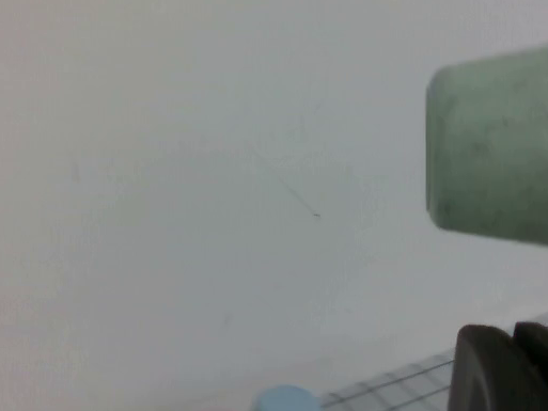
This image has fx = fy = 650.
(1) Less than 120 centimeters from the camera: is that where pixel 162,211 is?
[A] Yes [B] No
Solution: [A]
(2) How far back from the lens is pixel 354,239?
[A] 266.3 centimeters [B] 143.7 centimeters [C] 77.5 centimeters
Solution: [C]
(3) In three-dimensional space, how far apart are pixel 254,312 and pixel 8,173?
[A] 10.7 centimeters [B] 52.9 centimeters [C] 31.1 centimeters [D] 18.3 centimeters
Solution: [C]
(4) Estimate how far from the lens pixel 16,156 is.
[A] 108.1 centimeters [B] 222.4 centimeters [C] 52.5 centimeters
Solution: [C]
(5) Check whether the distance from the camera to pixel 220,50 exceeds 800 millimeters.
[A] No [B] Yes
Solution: [A]
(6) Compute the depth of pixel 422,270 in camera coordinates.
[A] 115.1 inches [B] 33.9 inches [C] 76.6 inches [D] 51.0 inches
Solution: [B]
